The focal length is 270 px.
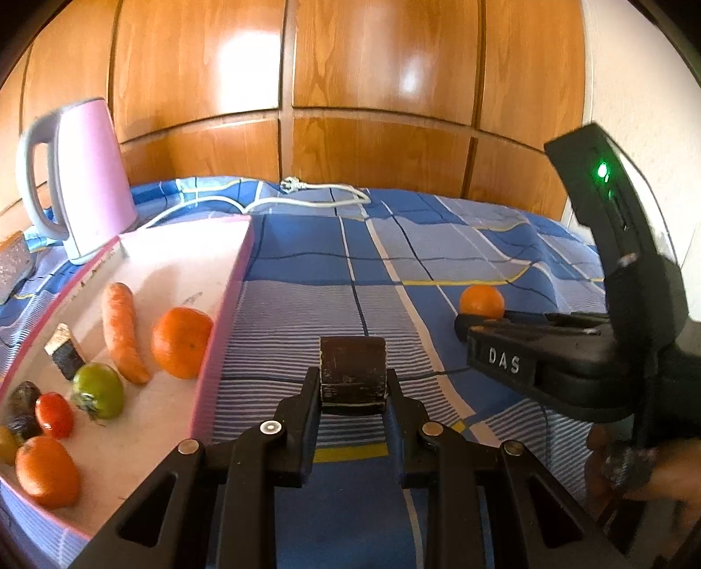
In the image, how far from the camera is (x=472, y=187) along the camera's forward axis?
0.544 m

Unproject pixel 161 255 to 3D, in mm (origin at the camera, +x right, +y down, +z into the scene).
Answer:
(-212, -37, 254)

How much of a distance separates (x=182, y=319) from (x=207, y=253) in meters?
0.155

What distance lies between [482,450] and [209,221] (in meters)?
0.302

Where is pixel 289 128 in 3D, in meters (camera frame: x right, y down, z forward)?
(-0.111, -0.288, 0.435)

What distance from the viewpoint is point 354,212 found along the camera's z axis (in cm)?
37.7

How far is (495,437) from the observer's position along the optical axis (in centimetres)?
11.0

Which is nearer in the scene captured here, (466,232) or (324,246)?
(324,246)

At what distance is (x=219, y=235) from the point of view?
27.0cm

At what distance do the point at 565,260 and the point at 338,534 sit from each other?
0.469 metres

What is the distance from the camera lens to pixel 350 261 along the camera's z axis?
272 millimetres

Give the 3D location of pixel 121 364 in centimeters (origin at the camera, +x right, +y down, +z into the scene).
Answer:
(-13.7, 4.4, 11.4)

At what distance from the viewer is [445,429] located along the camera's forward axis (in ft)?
0.237

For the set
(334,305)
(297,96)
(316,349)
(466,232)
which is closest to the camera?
(316,349)

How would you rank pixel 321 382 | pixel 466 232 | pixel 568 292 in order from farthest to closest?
pixel 466 232 → pixel 568 292 → pixel 321 382

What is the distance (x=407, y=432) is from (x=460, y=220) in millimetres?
395

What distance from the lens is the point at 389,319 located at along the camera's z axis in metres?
0.200

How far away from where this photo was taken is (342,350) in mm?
103

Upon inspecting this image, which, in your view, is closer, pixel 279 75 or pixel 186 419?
pixel 186 419

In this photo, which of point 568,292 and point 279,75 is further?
point 279,75

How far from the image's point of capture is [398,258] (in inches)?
11.23

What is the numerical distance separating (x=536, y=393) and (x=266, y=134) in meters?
0.522

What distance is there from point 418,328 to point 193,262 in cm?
22.0
